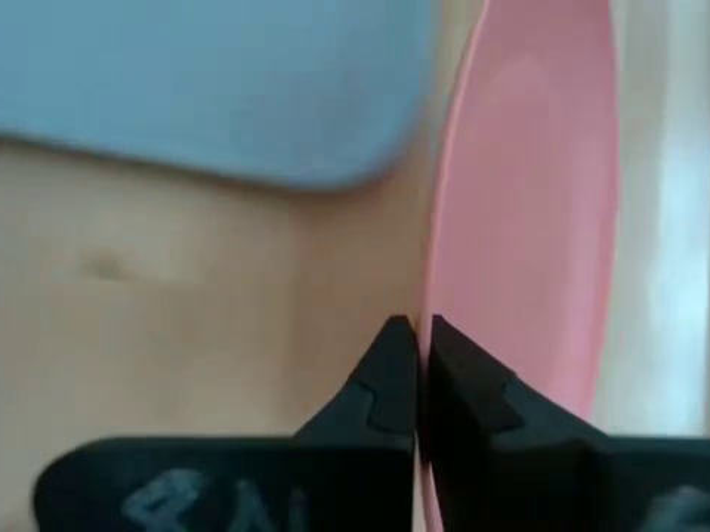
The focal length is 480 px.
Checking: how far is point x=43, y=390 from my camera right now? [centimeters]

19.9 cm

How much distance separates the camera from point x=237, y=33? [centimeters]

24.0 cm

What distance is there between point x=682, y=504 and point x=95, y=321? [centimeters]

22.1 cm

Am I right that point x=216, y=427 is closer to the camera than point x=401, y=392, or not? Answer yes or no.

no

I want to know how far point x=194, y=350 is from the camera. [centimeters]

22.5 cm

